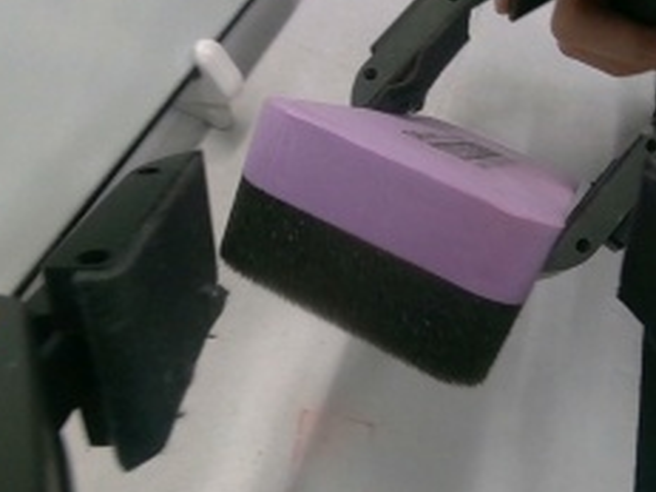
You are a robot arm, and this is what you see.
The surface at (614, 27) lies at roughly 18.4 centimetres from the camera.
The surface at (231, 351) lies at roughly 20.1 centimetres from the camera.
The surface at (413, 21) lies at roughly 14.7 centimetres from the camera.
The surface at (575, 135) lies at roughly 29.4 centimetres from the camera.
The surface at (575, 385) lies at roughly 21.9 centimetres from the camera.
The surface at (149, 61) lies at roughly 20.5 centimetres from the camera.
